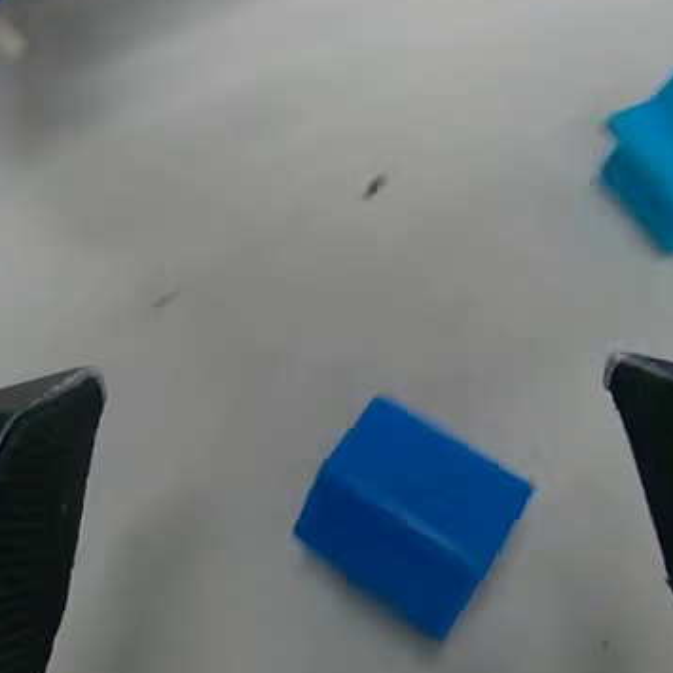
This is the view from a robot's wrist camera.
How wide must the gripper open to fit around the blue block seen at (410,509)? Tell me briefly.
The true width of the blue block seen at (410,509) is 1.1 inches.

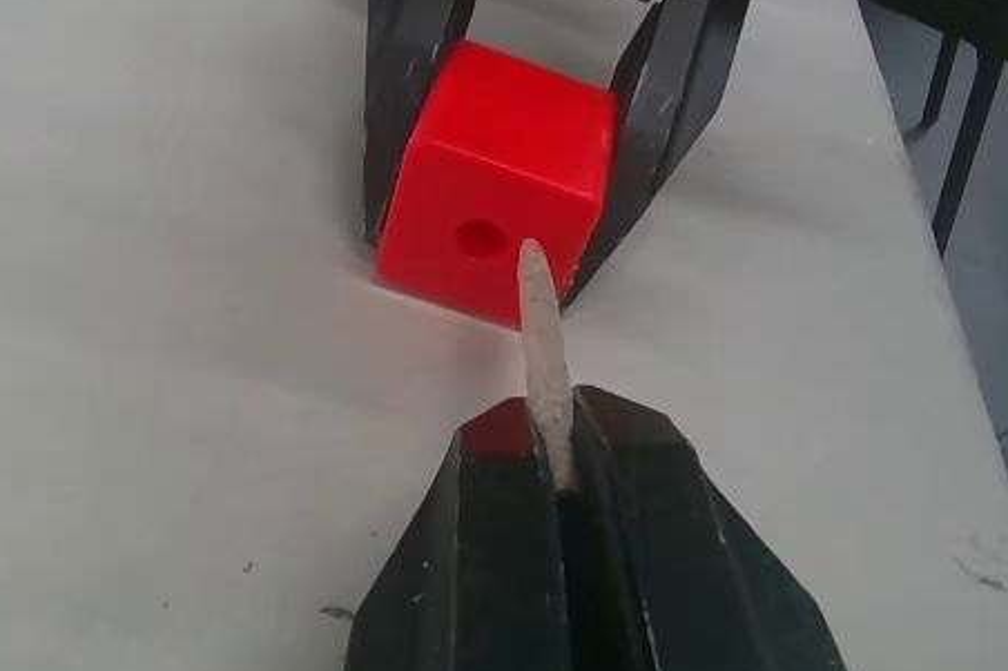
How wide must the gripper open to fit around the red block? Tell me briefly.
The true width of the red block is 1.1 inches.

